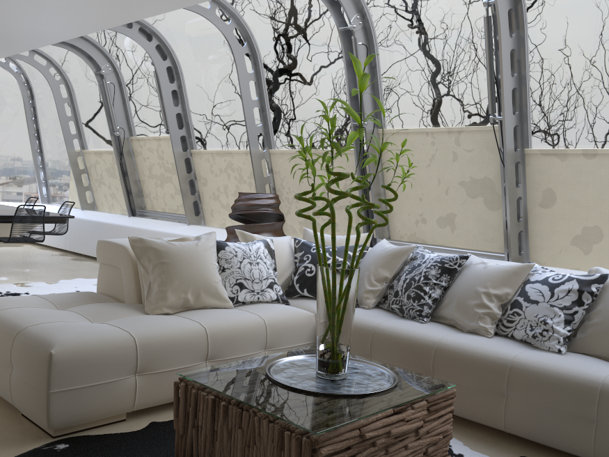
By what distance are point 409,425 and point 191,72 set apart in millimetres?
6278

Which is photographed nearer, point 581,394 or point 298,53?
point 581,394

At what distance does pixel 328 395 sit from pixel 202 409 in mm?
546

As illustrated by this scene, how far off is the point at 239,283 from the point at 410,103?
8.59 feet

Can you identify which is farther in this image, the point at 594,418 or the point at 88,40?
the point at 88,40

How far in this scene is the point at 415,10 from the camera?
17.7 ft

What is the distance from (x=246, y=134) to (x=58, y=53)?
4033mm

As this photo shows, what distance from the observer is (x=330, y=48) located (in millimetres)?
6212

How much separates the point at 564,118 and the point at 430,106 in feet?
3.98

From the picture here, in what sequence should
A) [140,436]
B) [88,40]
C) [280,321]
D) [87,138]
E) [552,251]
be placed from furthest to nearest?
[87,138] → [88,40] → [552,251] → [280,321] → [140,436]

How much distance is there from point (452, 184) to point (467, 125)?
0.55m

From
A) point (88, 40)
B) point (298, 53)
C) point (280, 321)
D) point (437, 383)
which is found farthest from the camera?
point (88, 40)

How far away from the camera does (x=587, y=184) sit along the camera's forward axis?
477cm

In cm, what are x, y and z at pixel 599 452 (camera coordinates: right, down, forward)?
(141, 107, 293)

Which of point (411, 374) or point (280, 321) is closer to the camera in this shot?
point (411, 374)

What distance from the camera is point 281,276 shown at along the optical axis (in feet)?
15.1

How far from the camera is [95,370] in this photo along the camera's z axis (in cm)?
304

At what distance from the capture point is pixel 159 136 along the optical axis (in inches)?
340

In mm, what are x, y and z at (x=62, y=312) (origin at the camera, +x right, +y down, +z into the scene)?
(-1420, 493, 3621)

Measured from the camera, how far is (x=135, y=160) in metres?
9.32

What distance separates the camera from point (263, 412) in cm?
242

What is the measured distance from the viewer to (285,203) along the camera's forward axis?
724 cm

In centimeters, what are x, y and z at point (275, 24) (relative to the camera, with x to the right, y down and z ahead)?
(-31, -213, 650)
